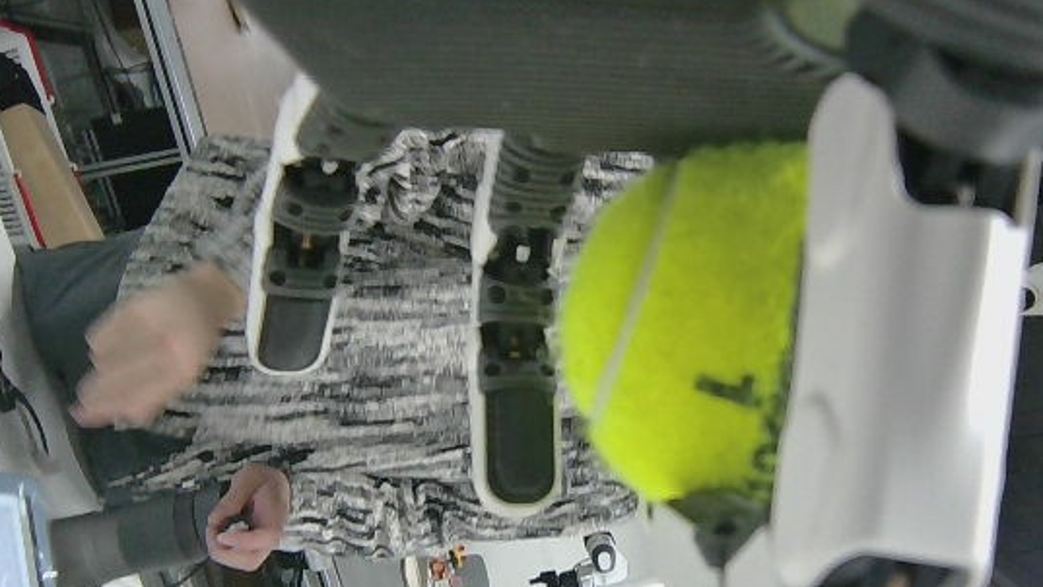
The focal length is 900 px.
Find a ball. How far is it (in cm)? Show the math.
Position in the image: (690, 321)
Edges: (658, 501), (694, 153)
Size in pixels = sqrt((694 - 658)^2 + (501 - 153)^2) = 350 px
Actual size: about 4.2 cm
Depth = focal length * actual size / size in pixels = 900 * 4.2 / 350 = 10.8 cm
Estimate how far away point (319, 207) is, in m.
0.19
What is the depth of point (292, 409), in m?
1.06
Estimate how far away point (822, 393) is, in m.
0.07
